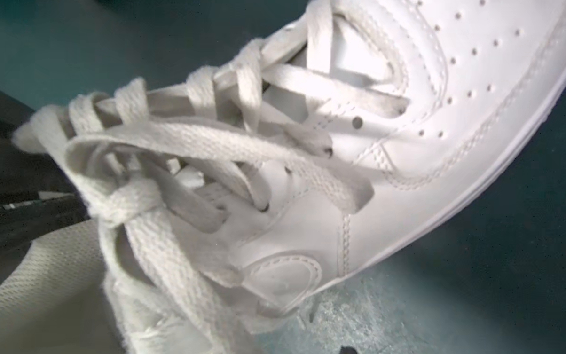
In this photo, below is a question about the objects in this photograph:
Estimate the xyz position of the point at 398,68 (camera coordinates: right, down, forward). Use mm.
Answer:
(38, -34, 108)

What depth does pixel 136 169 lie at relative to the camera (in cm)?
8.3

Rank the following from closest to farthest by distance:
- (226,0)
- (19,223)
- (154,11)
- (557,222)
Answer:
(19,223) < (557,222) < (226,0) < (154,11)

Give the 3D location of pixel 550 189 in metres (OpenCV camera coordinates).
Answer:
(0.116, 0.005, 0.140)

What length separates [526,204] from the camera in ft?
0.469

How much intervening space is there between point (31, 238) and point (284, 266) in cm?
8.6

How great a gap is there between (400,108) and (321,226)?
45 mm

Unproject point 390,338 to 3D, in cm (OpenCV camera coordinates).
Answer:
(5.5, 7.8, 16.0)

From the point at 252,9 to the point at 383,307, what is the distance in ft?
0.599

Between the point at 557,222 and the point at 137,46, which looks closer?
the point at 557,222

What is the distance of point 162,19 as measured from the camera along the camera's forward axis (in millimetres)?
236

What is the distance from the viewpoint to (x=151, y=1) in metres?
0.242

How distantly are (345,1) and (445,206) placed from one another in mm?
76

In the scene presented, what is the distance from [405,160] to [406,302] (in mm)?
83

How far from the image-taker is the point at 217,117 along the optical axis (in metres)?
0.098

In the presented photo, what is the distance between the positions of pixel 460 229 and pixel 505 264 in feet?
0.074

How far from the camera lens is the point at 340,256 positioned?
11.8 cm

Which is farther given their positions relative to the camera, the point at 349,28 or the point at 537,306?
the point at 537,306

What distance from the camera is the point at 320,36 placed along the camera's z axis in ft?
0.340

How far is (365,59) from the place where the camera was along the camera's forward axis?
0.111 m

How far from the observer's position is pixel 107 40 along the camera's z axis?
0.856 ft

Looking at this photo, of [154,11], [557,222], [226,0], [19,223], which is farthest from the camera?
[154,11]

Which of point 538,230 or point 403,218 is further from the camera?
point 538,230
